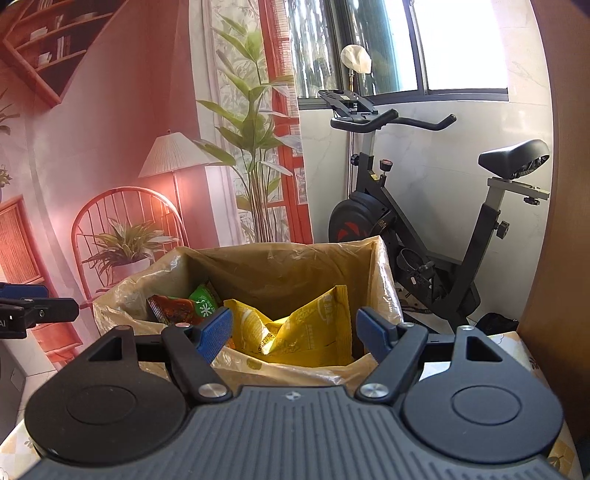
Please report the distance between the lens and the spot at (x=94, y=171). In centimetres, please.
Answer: It's about 65.1 cm away.
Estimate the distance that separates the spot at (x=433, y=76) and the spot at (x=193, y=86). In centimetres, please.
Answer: approx 108.7 cm
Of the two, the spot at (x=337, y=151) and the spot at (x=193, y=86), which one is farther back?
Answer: It's the spot at (x=337, y=151).
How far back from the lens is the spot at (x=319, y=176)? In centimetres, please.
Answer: Around 143.7 cm.
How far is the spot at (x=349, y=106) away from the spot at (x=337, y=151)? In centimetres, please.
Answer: roughly 39.6 cm
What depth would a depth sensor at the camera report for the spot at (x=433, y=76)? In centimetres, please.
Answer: 102.8 cm.
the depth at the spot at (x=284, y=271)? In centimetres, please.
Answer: About 35.4 cm.
